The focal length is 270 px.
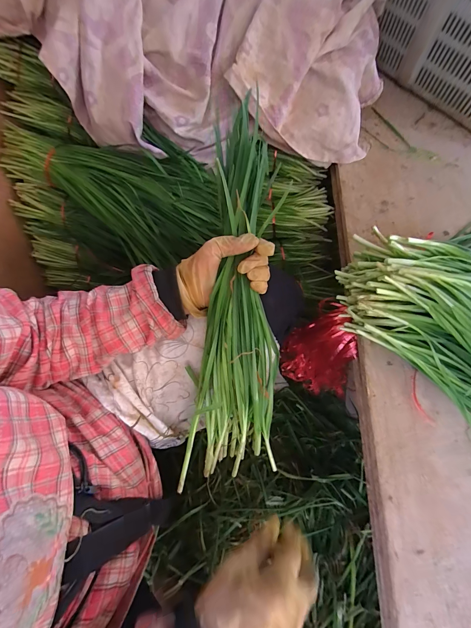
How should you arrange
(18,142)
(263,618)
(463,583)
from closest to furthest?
1. (263,618)
2. (463,583)
3. (18,142)

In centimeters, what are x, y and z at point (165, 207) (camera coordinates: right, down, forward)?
(-13.1, -20.0, 51.7)

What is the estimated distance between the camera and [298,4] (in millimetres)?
438

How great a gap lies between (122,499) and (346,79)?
27.53 inches

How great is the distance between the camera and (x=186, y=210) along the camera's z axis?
52.3cm

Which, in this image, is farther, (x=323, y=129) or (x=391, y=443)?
(x=323, y=129)

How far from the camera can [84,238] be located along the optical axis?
0.60 meters

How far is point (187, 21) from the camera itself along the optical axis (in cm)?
42.9

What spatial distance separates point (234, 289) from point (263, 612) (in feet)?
0.94

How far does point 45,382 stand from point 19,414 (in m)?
0.09

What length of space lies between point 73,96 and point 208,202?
10.77 inches

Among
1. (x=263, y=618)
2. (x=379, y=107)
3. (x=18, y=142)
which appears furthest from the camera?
(x=379, y=107)

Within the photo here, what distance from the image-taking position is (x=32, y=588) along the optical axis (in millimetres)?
205

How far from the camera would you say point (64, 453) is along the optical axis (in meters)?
0.26

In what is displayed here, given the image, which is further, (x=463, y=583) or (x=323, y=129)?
(x=323, y=129)

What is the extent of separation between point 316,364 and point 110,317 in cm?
33.7

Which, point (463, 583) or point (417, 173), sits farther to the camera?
point (417, 173)

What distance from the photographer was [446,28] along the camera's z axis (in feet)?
1.85

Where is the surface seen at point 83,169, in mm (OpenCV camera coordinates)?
(-286, -271, 517)

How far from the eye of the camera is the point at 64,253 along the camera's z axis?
2.048 ft

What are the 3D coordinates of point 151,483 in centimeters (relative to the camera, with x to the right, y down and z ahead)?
(-10.6, 21.5, 34.7)

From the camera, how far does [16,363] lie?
0.931 feet

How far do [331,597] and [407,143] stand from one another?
33.82 inches
